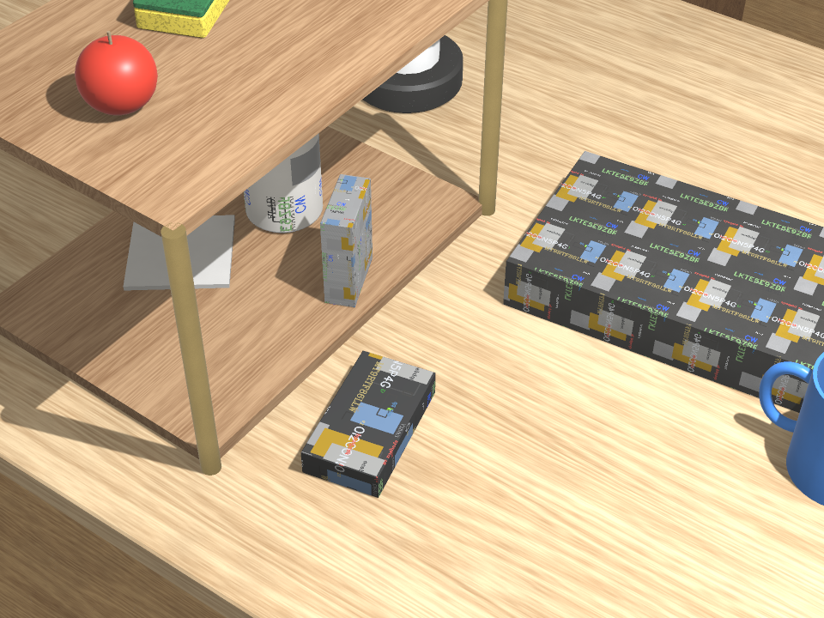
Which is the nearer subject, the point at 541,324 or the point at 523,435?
the point at 523,435

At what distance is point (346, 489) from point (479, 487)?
0.106 meters

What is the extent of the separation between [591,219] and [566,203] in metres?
0.031

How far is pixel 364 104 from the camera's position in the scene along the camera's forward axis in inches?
57.37

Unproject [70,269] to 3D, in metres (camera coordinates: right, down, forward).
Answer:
(-0.313, -0.036, 1.254)

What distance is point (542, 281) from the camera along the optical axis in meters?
1.197

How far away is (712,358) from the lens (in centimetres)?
115.7

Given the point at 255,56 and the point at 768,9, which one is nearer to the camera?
the point at 255,56

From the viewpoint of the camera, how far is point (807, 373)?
1.060 metres

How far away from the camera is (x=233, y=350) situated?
3.880ft

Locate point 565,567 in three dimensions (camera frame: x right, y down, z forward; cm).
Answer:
(11.6, 19.7, 104.0)

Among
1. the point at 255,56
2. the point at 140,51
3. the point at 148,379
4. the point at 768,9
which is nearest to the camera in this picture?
the point at 140,51

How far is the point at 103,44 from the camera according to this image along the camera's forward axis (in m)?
0.989

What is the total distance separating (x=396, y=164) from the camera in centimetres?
136.5

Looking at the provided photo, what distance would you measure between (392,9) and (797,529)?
1.728 feet

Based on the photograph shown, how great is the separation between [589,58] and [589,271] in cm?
41.0

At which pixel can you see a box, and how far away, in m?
(347, 240), 1.164 m

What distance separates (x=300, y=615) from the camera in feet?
3.310
